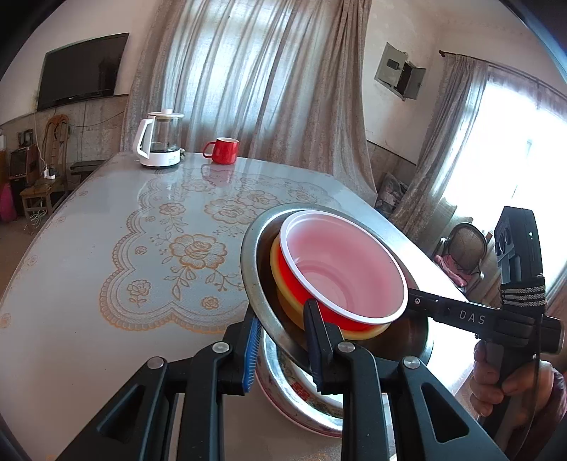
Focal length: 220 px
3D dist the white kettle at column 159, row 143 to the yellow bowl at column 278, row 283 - 0.608m
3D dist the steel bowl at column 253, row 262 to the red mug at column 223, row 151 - 0.660m
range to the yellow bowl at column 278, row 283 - 0.128m
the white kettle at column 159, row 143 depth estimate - 0.505m
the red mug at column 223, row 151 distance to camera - 0.666m
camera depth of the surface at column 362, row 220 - 0.627m
